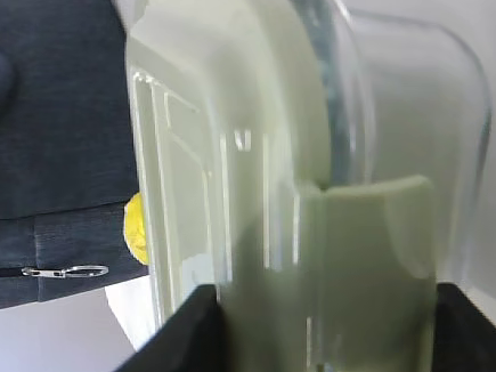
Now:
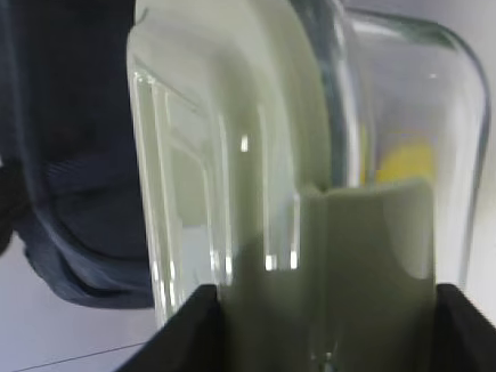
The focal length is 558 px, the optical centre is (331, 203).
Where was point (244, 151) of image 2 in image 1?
moved
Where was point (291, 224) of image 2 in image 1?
moved
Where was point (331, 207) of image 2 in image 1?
moved
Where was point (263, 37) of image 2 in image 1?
moved
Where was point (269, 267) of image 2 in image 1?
moved
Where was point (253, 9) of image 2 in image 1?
moved
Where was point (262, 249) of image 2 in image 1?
moved
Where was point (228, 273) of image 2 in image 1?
moved
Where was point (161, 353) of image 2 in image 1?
on the gripper
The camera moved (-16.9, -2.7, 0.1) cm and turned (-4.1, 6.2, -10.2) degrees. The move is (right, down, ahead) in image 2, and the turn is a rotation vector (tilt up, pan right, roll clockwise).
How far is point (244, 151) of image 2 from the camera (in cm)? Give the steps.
In image 1: it moved, so can't triangulate
Depth by eye ≈ 9.5 cm
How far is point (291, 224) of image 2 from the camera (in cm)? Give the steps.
In image 1: it moved, so can't triangulate
Depth by eye ≈ 9.1 cm
